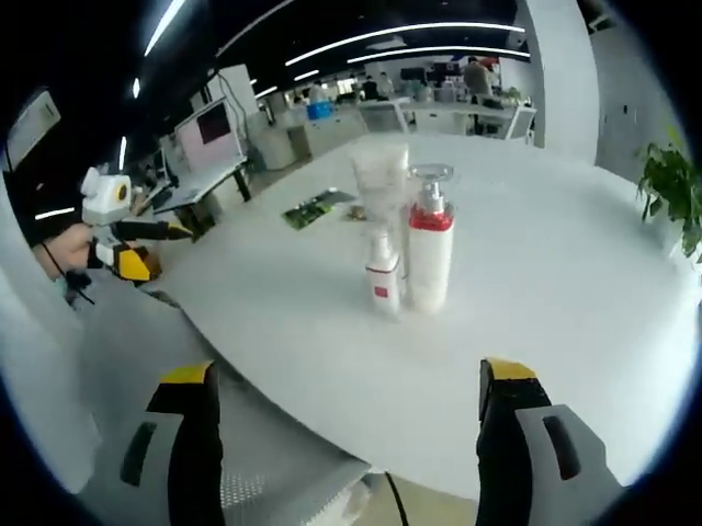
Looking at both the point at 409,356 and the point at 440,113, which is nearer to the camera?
the point at 409,356

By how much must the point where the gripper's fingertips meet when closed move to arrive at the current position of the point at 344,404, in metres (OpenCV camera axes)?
(-0.014, 0.087, 0.075)

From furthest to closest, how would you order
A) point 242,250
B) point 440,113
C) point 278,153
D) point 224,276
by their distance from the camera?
point 278,153 → point 440,113 → point 242,250 → point 224,276

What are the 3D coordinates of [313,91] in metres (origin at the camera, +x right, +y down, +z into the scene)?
(-0.657, -3.276, 3.507)

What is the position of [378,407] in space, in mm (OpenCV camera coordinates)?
(30, 140, 194)

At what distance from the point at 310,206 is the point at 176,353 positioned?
0.44 metres

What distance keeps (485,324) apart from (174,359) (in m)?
0.44

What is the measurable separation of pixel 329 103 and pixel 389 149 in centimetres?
327.0

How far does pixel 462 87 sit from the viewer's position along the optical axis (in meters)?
2.95

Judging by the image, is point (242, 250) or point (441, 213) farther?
point (242, 250)

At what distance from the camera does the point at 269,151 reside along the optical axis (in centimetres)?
336.2

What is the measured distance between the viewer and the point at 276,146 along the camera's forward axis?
129.14 inches

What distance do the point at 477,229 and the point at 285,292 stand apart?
0.34 m

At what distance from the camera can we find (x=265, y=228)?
20.70 inches

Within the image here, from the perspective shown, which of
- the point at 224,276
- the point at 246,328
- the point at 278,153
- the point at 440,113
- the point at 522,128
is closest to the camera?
the point at 246,328

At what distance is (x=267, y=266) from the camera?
0.41 m

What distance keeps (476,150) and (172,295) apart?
3.367ft

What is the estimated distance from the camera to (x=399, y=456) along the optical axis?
0.494 ft

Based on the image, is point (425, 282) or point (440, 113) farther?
point (440, 113)

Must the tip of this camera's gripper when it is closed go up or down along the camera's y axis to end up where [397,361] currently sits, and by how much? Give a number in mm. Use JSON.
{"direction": "down", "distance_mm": 48}

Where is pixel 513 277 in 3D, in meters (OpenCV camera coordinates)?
(0.231, 0.020, 0.263)

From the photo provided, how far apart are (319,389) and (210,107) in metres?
0.86

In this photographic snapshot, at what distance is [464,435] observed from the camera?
14.8 centimetres

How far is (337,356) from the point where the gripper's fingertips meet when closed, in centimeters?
13.1

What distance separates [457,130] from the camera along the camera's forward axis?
2.04 meters

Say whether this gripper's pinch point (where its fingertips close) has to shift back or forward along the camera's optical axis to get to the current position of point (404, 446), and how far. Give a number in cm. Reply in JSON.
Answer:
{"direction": "forward", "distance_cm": 2.9}

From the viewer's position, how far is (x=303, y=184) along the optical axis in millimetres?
694
